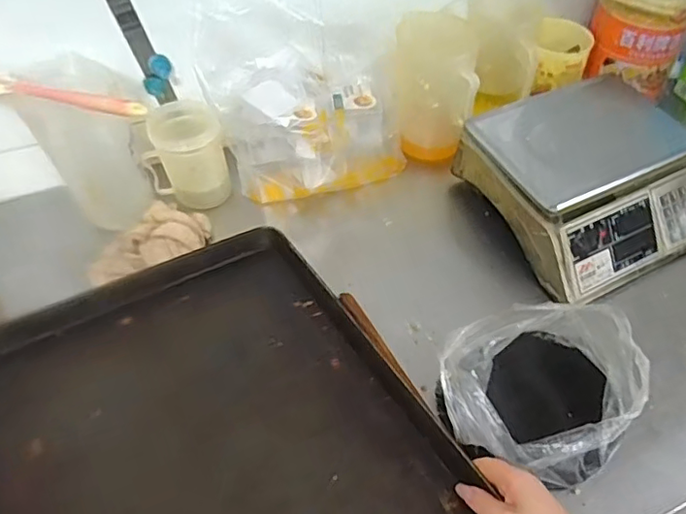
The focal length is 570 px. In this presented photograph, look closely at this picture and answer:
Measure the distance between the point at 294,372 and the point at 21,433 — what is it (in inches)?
10.73

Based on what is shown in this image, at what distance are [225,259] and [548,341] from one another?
439 millimetres

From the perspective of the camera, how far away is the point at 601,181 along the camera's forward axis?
0.812 meters

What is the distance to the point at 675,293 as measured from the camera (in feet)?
2.608

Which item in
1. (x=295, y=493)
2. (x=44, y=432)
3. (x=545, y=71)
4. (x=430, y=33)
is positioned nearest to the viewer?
(x=295, y=493)

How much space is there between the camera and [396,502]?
51.7 cm

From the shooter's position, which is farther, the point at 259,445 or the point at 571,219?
the point at 571,219

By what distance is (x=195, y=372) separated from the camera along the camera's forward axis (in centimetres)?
65.0

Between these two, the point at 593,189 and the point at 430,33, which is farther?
the point at 430,33

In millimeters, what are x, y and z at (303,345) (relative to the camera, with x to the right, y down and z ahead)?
(-43, 106, 666)

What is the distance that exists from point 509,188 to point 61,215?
699 mm

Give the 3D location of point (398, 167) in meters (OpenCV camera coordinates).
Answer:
(0.103, -0.153, 1.017)

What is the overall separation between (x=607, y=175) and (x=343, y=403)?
1.726 ft

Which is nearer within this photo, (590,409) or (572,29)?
(590,409)

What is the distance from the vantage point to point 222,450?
581 millimetres

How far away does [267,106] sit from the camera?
85.8 cm

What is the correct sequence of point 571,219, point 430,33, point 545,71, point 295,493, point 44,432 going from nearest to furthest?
point 295,493, point 44,432, point 571,219, point 430,33, point 545,71

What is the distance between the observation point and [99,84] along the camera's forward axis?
86.1 cm

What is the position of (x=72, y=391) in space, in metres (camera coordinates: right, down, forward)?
(-0.284, 0.148, 0.639)

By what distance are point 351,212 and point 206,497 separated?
0.551 meters

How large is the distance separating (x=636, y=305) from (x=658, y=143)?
0.251 m

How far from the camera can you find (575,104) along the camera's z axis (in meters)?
0.871

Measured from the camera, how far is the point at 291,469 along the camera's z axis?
1.820 ft
